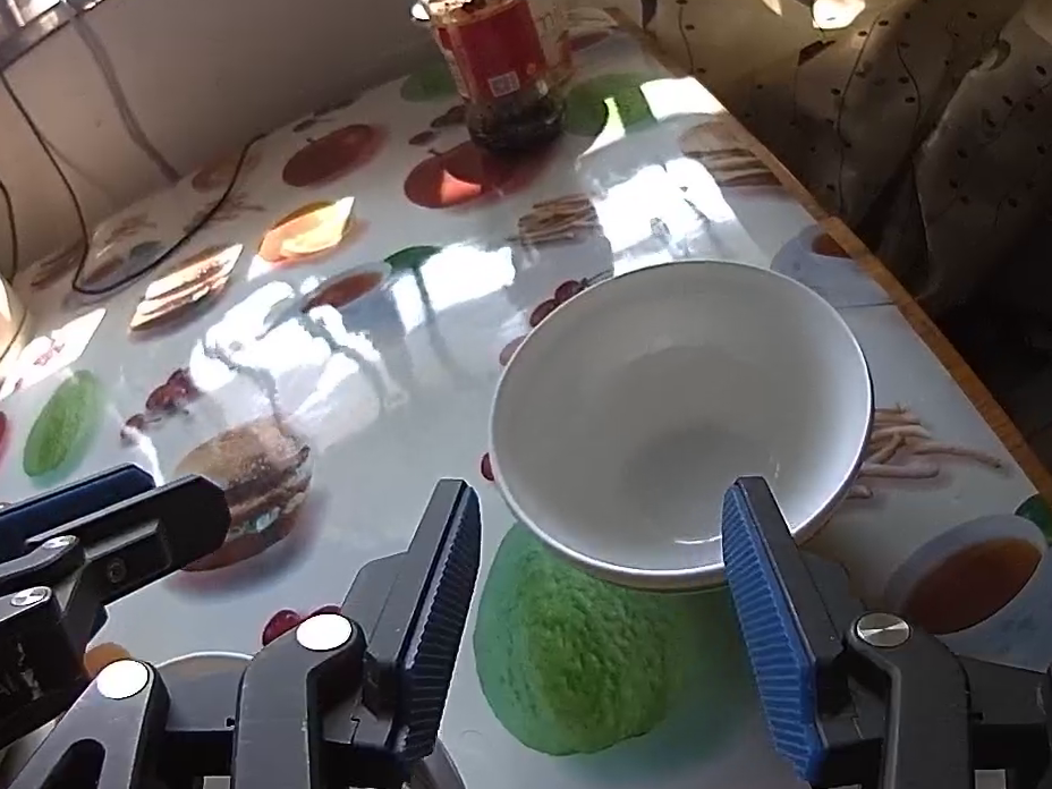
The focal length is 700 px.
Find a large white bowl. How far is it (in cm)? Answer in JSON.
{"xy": [675, 382], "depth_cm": 23.0}
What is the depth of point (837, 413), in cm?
19.2
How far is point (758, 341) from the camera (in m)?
0.219
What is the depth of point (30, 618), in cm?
7.0
